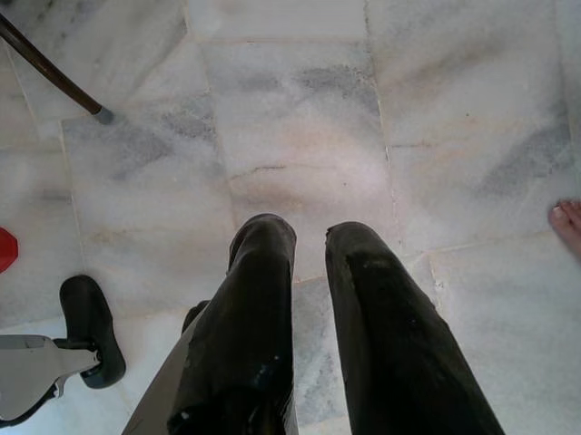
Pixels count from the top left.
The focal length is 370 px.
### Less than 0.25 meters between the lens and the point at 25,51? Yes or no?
No.

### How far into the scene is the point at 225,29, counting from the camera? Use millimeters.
628 millimeters.

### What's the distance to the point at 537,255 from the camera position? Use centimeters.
62.6 centimeters.

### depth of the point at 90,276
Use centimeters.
63.1 centimeters.

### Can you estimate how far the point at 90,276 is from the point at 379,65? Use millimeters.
621 millimeters.

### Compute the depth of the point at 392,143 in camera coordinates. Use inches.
24.8 inches.

